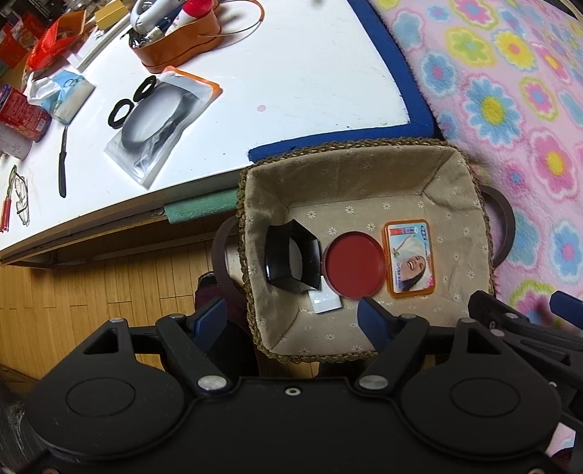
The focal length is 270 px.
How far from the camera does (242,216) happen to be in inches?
9.77

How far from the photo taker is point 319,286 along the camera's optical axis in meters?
0.291

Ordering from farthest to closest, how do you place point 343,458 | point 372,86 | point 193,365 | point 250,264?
point 372,86 → point 250,264 → point 193,365 → point 343,458

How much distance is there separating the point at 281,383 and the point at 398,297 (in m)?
0.274

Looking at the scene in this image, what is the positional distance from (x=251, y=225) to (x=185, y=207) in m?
0.147

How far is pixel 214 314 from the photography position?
4.69 inches

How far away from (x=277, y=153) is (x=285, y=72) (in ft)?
0.410

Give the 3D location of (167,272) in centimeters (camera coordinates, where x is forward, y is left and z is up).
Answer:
(59.2, 29.1, -8.3)

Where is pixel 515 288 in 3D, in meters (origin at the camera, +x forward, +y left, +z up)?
(0.198, -0.219, -0.050)

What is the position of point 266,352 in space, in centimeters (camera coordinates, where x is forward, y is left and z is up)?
(22.6, 2.2, -10.2)

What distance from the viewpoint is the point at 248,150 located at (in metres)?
0.295

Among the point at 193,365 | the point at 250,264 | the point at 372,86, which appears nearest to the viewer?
the point at 193,365

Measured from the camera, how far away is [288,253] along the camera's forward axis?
0.255m

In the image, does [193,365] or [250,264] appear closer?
[193,365]

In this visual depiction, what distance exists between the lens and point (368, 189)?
11.99 inches

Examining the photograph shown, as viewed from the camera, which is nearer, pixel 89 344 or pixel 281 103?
pixel 89 344

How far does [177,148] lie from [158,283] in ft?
1.306

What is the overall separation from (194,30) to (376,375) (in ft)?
1.412

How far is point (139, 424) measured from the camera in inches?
1.62

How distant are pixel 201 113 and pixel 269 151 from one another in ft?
0.376

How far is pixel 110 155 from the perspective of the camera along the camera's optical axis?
1.037 feet

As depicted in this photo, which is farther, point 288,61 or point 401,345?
point 288,61

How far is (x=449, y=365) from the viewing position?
0.060 m
